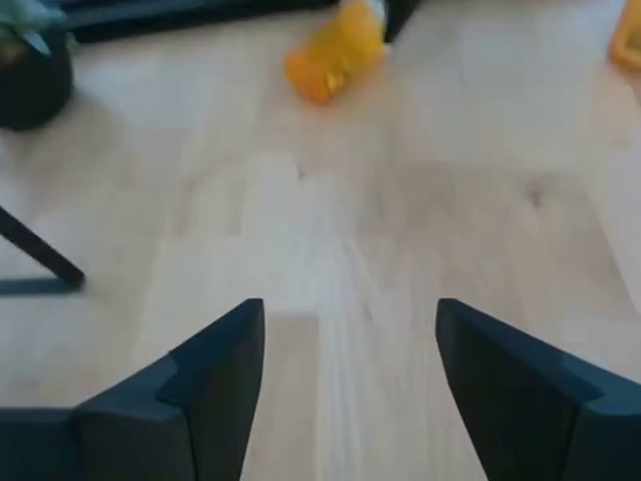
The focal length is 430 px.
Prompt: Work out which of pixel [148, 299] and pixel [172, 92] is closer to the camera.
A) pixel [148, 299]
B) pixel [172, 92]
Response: A) pixel [148, 299]

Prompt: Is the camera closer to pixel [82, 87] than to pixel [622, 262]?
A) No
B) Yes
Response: A) No

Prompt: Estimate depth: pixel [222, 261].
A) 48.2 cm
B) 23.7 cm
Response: B) 23.7 cm

